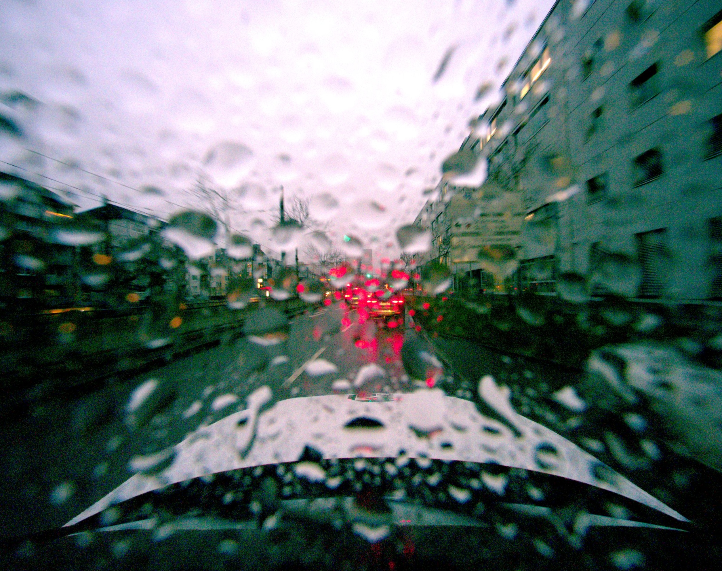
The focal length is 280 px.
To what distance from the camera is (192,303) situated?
27.6 ft

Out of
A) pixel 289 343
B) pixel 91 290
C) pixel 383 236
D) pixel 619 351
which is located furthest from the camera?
pixel 91 290

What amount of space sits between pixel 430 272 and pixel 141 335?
8.64m

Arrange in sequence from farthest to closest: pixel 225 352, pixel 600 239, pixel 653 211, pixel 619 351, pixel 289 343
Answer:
pixel 600 239 → pixel 653 211 → pixel 289 343 → pixel 225 352 → pixel 619 351

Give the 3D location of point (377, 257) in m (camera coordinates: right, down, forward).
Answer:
(0.78, -1.20, 12.31)

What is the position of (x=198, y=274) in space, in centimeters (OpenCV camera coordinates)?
(-3847, -251, 6729)

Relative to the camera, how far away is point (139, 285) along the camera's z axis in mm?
50341

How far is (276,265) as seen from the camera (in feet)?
166

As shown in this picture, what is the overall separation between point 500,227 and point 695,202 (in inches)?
304

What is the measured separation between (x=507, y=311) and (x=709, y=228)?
755 centimetres

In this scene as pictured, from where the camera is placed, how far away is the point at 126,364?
579 centimetres

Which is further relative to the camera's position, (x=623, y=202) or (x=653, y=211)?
(x=623, y=202)

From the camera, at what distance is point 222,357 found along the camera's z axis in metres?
6.66

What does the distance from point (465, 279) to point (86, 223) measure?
6377 centimetres

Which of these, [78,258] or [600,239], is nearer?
[600,239]

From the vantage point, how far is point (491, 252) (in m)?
9.33

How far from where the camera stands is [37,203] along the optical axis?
15.5ft

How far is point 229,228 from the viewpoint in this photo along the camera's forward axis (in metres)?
12.3

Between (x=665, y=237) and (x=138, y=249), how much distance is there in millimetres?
56585

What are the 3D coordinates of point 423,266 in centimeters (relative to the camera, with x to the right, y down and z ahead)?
(232, -70, 1026)

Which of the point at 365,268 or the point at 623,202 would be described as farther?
the point at 623,202

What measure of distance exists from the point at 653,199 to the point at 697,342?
14.8 m

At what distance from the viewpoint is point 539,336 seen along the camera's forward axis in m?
6.97
